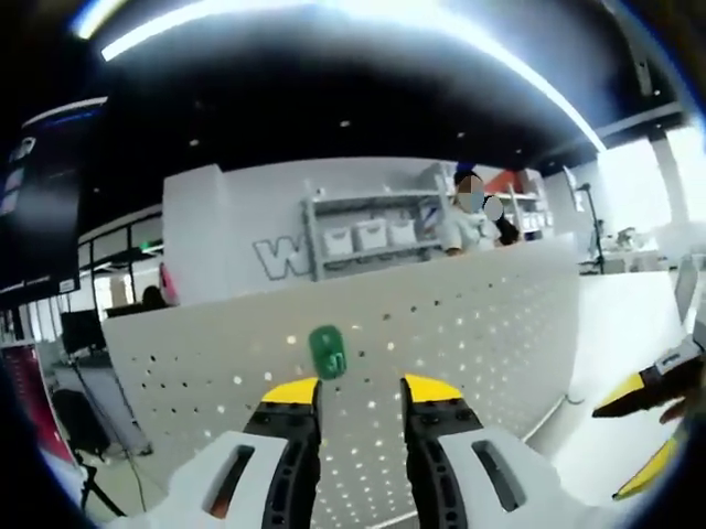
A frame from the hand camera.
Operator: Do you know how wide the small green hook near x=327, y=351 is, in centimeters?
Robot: 2.6cm
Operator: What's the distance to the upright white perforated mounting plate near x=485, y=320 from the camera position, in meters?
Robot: 0.223m
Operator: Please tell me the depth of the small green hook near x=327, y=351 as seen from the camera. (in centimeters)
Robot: 17.3cm
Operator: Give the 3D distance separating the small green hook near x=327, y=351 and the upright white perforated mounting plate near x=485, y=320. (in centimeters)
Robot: 17.0cm
